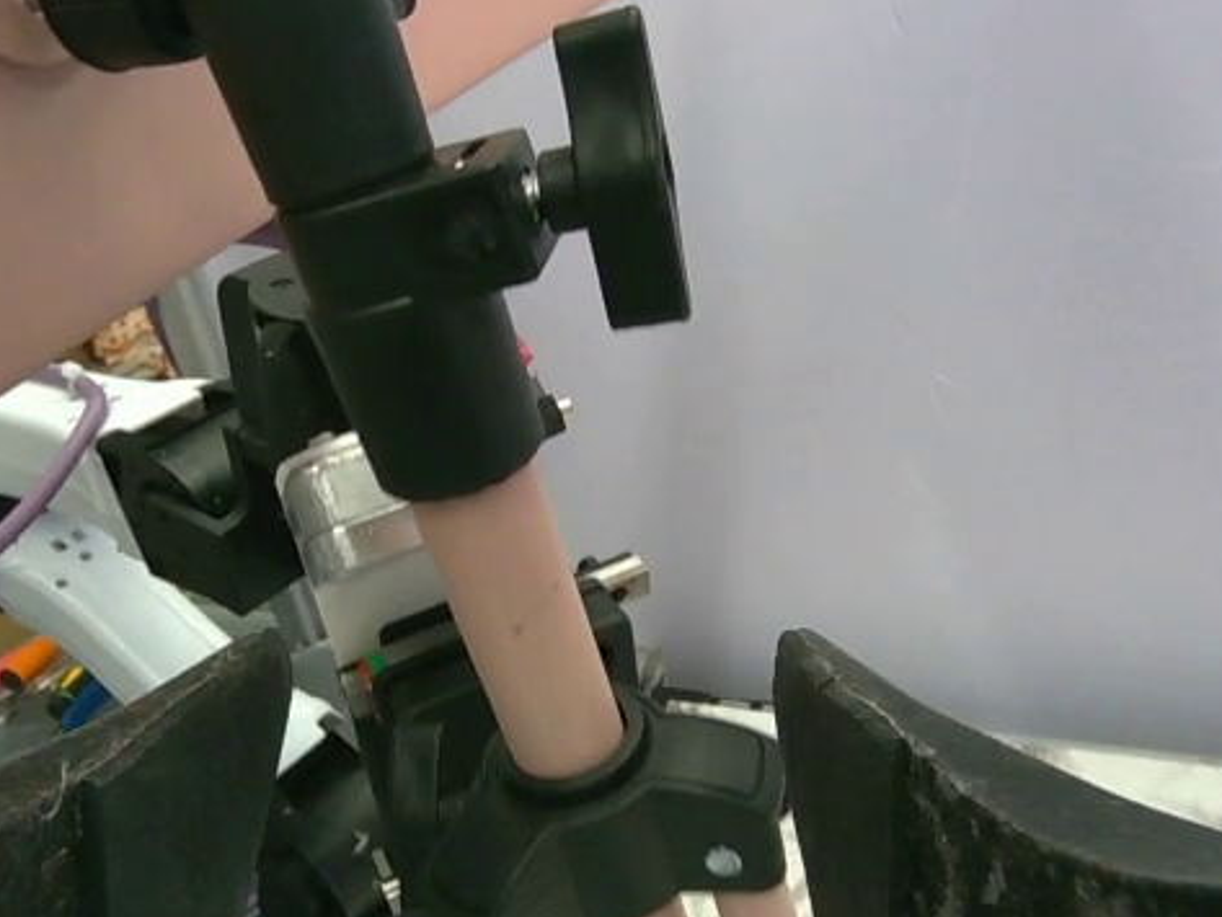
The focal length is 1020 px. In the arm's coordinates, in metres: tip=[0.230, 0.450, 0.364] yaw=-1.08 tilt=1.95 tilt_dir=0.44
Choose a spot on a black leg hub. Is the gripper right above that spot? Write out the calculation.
Black leg hub: at (636, 830)
Where the gripper would land: (526, 651)
Gap right in the picture ≈ 0.012 m
Gap up in the picture ≈ -0.009 m
Picture right, in the arm's axes = (cos(yaw), sin(yaw)) = (cos(-1.08), sin(-1.08)) = (0.471, -0.882)
Picture up, in the arm's axes = (-sin(yaw), cos(yaw)) = (0.882, 0.471)
Move = gap right × picture right + gap up × picture up = 0.012 × (0.471, -0.882) + (-0.009) × (0.882, 0.471) = (-0.002, -0.015) m
Goal = tip + move = (0.230, 0.450) + (-0.002, -0.015) = (0.228, 0.435) m
Length of the move = √((-0.002)² + (-0.015)²) = 0.015 m
Lined up (within 0.02 m)? 0.015 < 0.02, so yes
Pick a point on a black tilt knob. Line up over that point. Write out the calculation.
Black tilt knob: at (626, 166)
Where the gripper would land: (526, 651)
Gap right in the picture ≈ 0.023 m
Gap up in the picture ≈ 0.008 m
Picture right, in the arm's axes = (cos(yaw), sin(yaw)) = (cos(-1.08), sin(-1.08)) = (0.471, -0.882)
Picture up, in the arm's axes = (-sin(yaw), cos(yaw)) = (0.882, 0.471)
Move = gap right × picture right + gap up × picture up = 0.023 × (0.471, -0.882) + 0.008 × (0.882, 0.471) = (0.018, -0.017) m
Goal = tip + move = (0.230, 0.450) + (0.018, -0.017) = (0.248, 0.433) m
Length of the move = √(0.018² + (-0.017)²) = 0.025 m
Lined up before moving (within 0.02 m)? 0.025 ≥ 0.02, so no
